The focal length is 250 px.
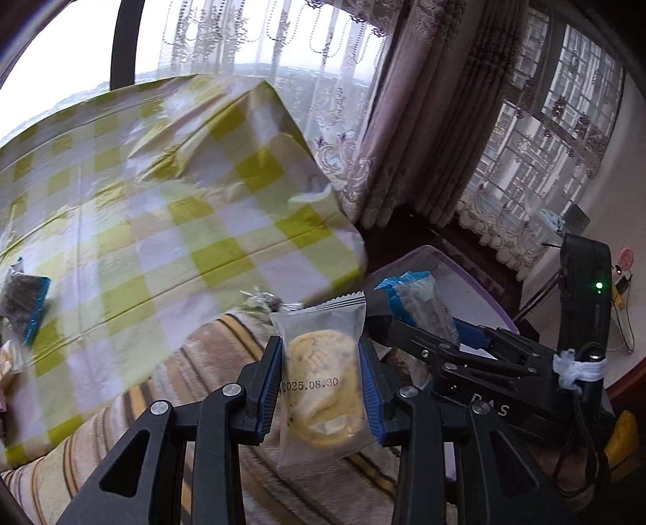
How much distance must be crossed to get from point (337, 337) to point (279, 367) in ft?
0.104

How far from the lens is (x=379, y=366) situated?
0.093 meters

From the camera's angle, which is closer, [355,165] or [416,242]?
[355,165]

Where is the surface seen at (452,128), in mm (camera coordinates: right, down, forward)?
(794, -892, 1124)

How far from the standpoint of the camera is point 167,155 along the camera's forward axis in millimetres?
313

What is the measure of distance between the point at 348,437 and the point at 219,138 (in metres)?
0.388

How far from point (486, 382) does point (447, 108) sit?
1.562m

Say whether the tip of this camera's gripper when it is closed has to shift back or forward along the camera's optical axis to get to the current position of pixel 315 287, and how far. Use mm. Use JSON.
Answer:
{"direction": "forward", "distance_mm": 128}

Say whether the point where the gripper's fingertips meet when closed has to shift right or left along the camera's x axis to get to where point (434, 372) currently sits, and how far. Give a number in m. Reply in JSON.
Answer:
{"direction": "right", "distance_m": 0.061}

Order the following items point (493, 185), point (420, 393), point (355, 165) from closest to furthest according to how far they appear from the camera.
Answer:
point (420, 393) → point (355, 165) → point (493, 185)

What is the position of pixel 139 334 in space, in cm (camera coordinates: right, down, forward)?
(-15.9, 4.9, 17.6)

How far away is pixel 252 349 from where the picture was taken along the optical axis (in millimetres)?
150

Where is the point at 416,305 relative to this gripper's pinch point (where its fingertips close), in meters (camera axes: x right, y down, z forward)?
(0.068, -0.017, 0.033)

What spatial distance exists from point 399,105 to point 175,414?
1.094 m

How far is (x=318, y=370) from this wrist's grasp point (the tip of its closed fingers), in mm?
24

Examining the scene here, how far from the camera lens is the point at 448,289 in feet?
1.382

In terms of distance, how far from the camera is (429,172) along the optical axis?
137.0 cm

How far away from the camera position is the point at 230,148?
1.031 feet

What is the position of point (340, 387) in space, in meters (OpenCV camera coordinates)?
(0.010, 0.048, 0.102)

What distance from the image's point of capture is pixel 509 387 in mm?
86

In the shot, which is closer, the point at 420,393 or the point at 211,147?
the point at 420,393

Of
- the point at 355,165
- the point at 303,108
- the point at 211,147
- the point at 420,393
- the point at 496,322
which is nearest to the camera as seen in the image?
the point at 420,393

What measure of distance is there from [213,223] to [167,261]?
0.256 feet

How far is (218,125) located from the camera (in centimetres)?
30.4

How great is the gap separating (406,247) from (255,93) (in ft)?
4.357

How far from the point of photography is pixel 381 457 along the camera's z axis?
0.121 m

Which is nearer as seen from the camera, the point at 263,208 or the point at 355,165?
the point at 263,208
